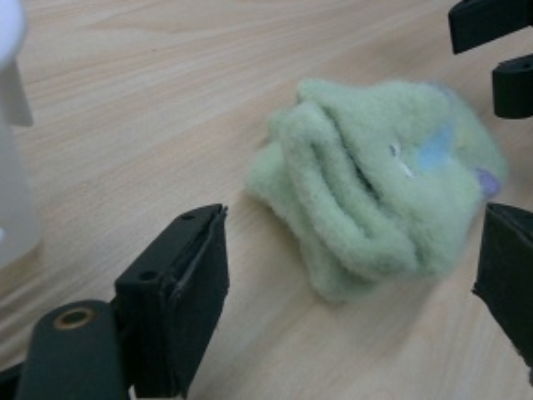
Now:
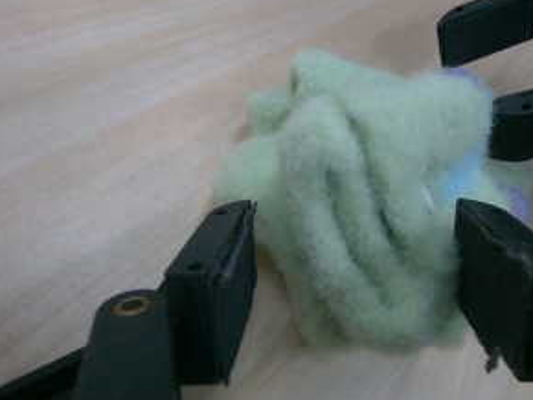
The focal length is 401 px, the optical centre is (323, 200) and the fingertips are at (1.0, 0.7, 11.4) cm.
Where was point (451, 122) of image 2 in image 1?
[409, 109]
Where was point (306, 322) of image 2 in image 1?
[318, 275]
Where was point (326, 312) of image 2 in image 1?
[336, 261]
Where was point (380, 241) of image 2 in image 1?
[359, 193]
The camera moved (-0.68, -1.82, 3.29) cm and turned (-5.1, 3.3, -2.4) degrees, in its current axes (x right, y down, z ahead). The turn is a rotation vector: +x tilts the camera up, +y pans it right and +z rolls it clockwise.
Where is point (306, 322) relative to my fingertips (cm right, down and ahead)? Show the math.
Same point in image 1: (318, 275)
Lens distortion: small
With the camera's turn undone = (318, 275) rotated by (5.1, -3.3, 2.4) degrees = (293, 238)
Disparity in y = 238 − 322 = -84 px
Pixels from centre = 238 − 200 = 38 px
Depth = (focal length × move down − pixels from centre × move ahead) ÷ disparity = (401 × (-1.82) − 38 × 3.29) ÷ (-84) = (-729.82 − 125.02) ÷ (-84) = -854.84 ÷ (-84) = 10.2 cm
Right of the camera = (x − centre x) × depth ÷ focal length = (306 − 323) × 10.2 ÷ 401 = -0.4 cm
Down from the camera = (y − centre y) × depth ÷ focal length = (322 − 200) × 10.2 ÷ 401 = 3.1 cm
From the fingertips = (right, down, depth) − fingertips = (-0.4, 3.1, 10.2) − (1.0, 0.7, 11.4) = (-1.4, 2.4, -1.2) cm
Would the fingertips close on that exact spot? no
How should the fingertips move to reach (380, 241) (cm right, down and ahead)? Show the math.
Same point in image 1: (359, 193)
Lens distortion: small
With the camera's turn undone = (359, 193) rotated by (5.1, -3.3, 2.4) degrees = (337, 158)
Disparity in y = 158 − 241 = -83 px
Pixels from centre = 158 − 200 = -42 px
Depth = (focal length × move down − pixels from centre × move ahead) ÷ disparity = (401 × (-1.82) − (-42) × 3.29) ÷ (-83) = (-729.82 − (-138.18)) ÷ (-83) = -591.64 ÷ (-83) = 7.1 cm
Right of the camera = (x − centre x) × depth ÷ focal length = (380 − 323) × 7.1 ÷ 401 = 1.0 cm
Down from the camera = (y − centre y) × depth ÷ focal length = (241 − 200) × 7.1 ÷ 401 = 0.7 cm
From the fingertips = (right, down, depth) − fingertips = (1.0, 0.7, 7.1) − (1.0, 0.7, 11.4) = (0.0, 0.0, -4.3) cm
Would the fingertips close on that exact spot? maybe
